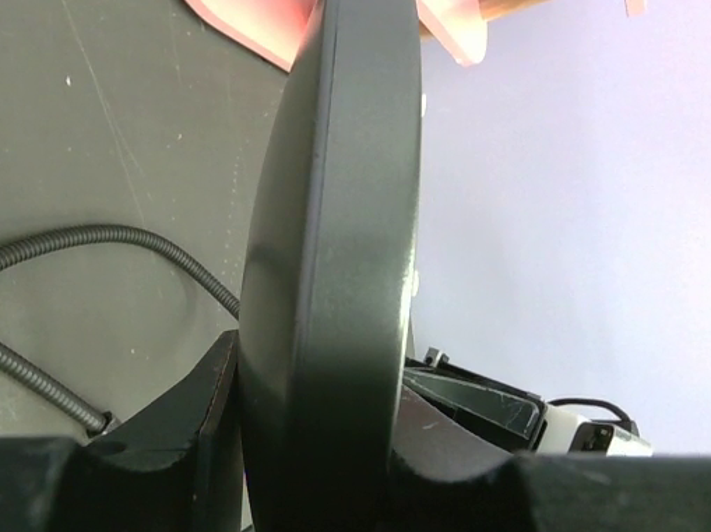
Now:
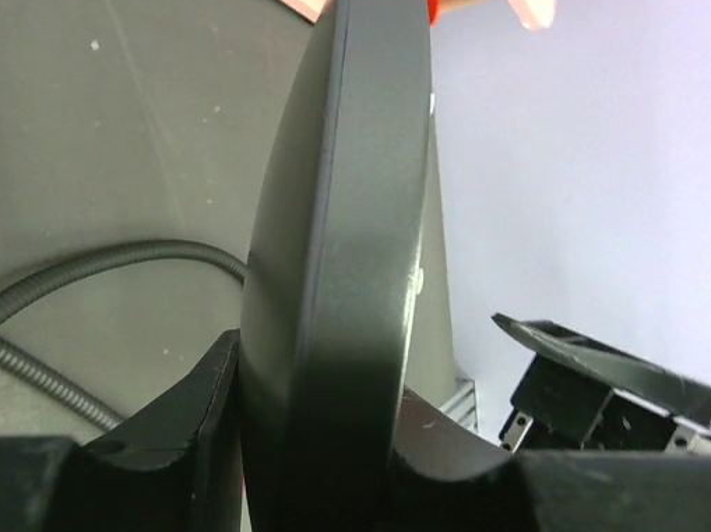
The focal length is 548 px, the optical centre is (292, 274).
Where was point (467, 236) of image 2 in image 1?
[426, 257]
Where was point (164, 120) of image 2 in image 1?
[130, 146]
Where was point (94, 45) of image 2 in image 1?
[67, 81]
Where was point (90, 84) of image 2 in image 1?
[63, 114]
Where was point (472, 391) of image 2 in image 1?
hidden
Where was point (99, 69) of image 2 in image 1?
[72, 101]
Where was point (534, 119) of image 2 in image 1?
[481, 146]
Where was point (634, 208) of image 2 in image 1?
[575, 225]
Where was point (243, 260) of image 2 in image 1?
[206, 272]
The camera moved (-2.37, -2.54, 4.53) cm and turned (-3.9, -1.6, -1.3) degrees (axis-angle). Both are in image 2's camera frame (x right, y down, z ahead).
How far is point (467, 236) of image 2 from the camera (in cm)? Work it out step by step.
Match in image 1: (426, 257)
Lens distortion: small
Corrected for the turn = (426, 257) rotated by (3.9, 1.6, 1.3) degrees = (444, 223)
Shift in x = 444 − 467 = -23 px
Pixels from centre = 444 − 292 = 152 px
Depth = (focal length × move right − pixels from centre × move ahead) ÷ shift = (548 × (-2.37) − 152 × 4.53) ÷ (-23) = (-1298.76 − 688.56) ÷ (-23) = -1987.32 ÷ (-23) = 86.4 cm
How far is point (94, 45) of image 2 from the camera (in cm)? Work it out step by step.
Match in image 1: (67, 81)
Lens distortion: small
Corrected for the turn = (67, 81) rotated by (3.9, 1.6, 1.3) degrees = (84, 35)
Shift in x = 84 − 94 = -10 px
Pixels from centre = 84 − 292 = -208 px
Depth = (focal length × move right − pixels from centre × move ahead) ÷ shift = (548 × (-2.37) − (-208) × 4.53) ÷ (-10) = (-1298.76 − (-942.24)) ÷ (-10) = -356.52 ÷ (-10) = 35.7 cm
